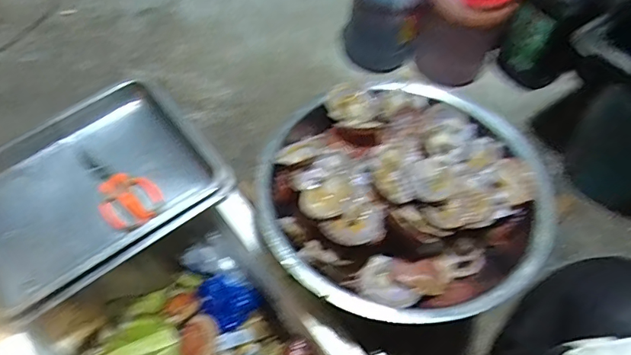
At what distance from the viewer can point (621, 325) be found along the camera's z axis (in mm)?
412

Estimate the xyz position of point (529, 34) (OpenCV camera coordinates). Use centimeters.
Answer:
(49.8, -33.8, 125.7)

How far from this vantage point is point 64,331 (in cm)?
71.3

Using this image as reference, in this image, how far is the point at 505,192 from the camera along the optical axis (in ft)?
2.25

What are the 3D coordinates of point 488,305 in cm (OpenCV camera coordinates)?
(20.4, 15.4, 61.2)

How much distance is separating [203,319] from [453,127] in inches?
18.66

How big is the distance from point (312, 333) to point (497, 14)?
0.90m

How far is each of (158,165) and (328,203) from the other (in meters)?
0.32

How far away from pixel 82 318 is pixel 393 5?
0.92 m

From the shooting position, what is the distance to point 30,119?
1.15m

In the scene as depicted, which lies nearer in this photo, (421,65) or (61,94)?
(61,94)

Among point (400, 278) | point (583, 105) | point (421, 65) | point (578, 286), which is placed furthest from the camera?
point (421, 65)

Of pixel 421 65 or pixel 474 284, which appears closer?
pixel 474 284

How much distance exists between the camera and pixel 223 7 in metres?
1.38

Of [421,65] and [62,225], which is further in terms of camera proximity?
[421,65]

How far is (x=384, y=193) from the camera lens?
652 millimetres

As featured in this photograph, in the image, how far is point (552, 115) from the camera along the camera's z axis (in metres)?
1.25

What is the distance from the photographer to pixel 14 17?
4.468 ft

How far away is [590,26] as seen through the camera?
93.4cm

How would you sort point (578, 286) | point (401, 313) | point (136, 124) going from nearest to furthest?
point (578, 286), point (401, 313), point (136, 124)

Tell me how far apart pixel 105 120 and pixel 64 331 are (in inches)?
14.07

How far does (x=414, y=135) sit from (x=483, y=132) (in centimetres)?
12.5

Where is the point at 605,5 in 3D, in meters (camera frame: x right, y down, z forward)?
(0.595, -0.356, 1.127)
